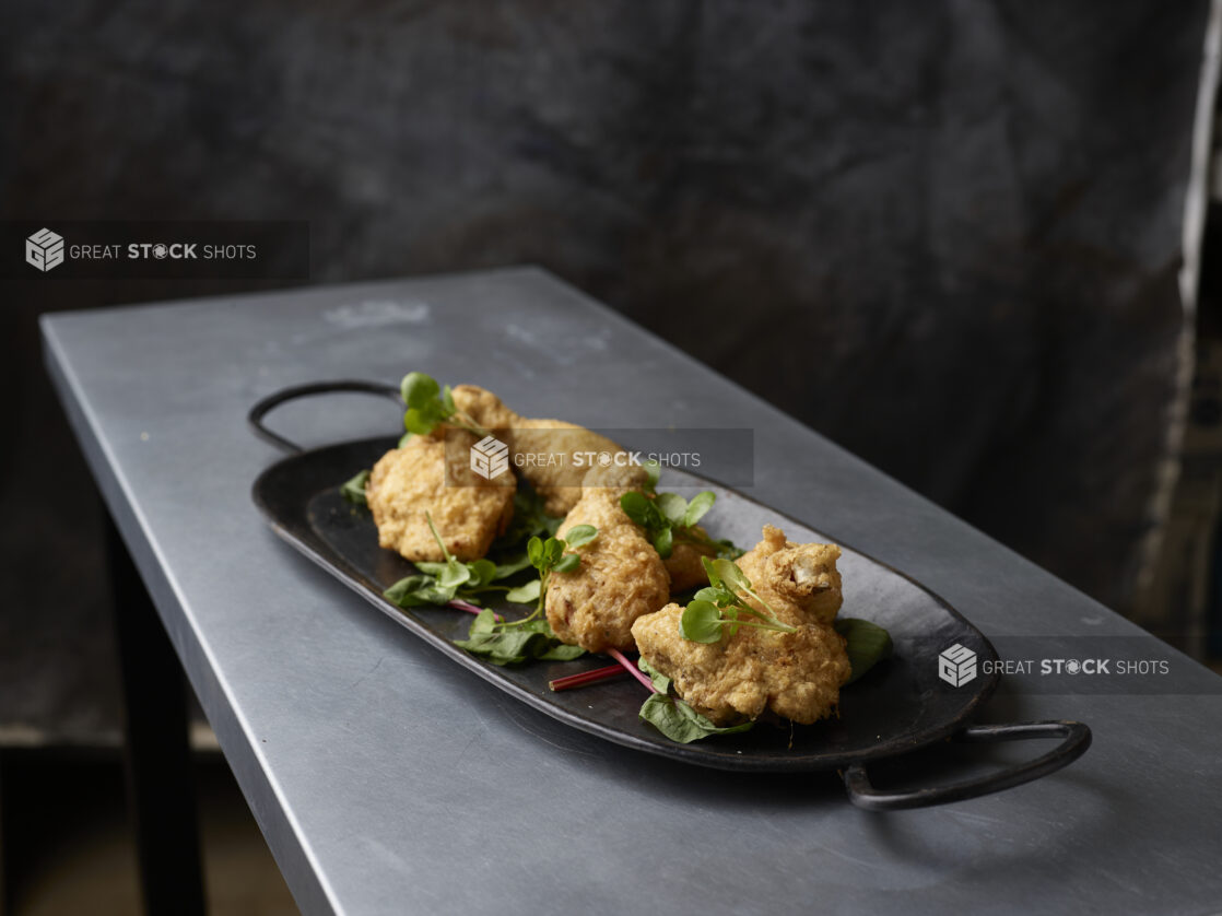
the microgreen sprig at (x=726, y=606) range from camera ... 88.8 cm
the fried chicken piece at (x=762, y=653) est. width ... 7.8 cm
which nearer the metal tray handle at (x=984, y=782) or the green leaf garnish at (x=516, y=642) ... the metal tray handle
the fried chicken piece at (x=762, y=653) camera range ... 87.9 cm
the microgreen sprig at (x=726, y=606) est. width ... 3.5 cm
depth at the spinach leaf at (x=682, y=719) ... 87.7 cm
